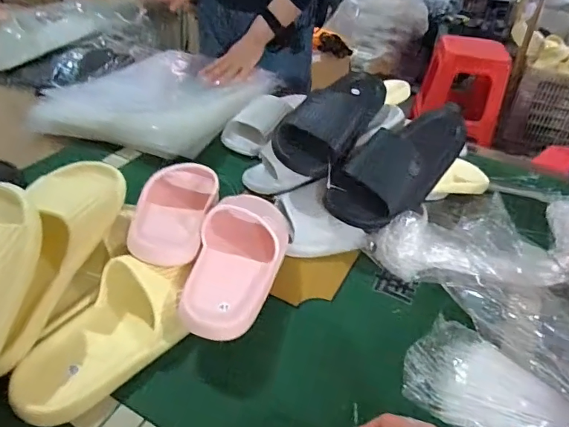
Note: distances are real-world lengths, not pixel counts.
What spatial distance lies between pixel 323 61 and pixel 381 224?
1.774 metres

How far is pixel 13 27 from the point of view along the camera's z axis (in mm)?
917

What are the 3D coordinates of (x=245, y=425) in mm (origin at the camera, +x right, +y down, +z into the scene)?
(-38, 205, 432)

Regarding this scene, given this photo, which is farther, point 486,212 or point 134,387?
point 486,212

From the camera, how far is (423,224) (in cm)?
56.5

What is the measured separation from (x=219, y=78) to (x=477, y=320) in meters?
0.714

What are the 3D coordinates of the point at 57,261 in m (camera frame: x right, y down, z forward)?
(-0.234, 0.050, 0.459)

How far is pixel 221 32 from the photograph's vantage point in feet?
3.700

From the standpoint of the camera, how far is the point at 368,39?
96.72 inches

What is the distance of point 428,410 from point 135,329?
318 mm

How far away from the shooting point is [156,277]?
497 mm

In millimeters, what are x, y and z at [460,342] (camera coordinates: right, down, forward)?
(190, 139, 481)

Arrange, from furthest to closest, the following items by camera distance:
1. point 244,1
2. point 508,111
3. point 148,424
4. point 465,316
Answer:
point 508,111, point 244,1, point 465,316, point 148,424

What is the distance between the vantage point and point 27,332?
0.439 m

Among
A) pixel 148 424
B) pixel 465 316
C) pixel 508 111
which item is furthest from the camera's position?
pixel 508 111

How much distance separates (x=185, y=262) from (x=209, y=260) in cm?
3.4

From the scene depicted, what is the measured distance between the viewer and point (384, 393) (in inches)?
18.51

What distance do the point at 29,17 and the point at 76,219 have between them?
28.64 inches

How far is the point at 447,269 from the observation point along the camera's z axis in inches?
22.57

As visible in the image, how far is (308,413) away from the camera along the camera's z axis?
1.473 feet

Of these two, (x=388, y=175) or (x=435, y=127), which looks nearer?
(x=388, y=175)

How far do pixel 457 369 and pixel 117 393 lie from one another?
0.347 m

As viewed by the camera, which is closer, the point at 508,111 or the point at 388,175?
the point at 388,175
